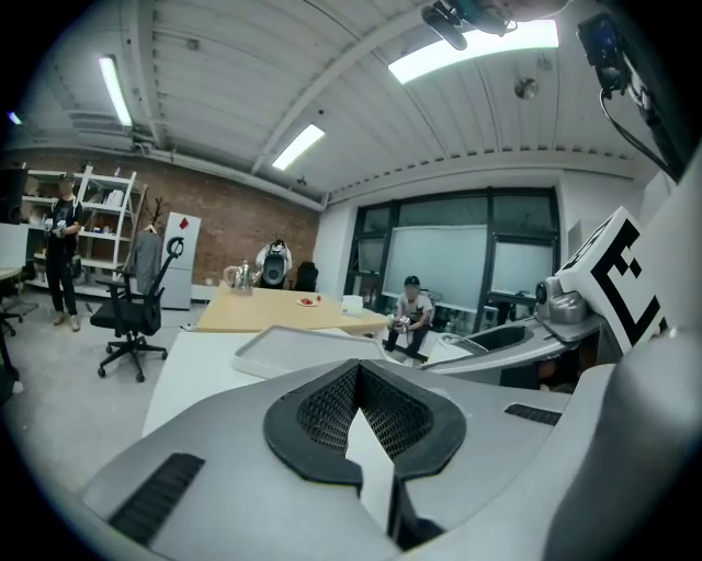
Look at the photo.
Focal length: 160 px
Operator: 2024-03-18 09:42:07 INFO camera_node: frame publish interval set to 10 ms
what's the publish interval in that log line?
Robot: 10 ms
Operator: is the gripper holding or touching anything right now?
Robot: nothing that i can see
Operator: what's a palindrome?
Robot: it's a word or phrase that reads the same forwards and backwards, like "level".
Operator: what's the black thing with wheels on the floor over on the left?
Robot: an office chair
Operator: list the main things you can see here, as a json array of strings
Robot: ["gripper", "table", "tray", "office chair", "people", "shelves", "brick wall", "windows", "ceiling lights", "black and white marker"]
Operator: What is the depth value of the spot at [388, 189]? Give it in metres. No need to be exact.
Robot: About 2.7 m.
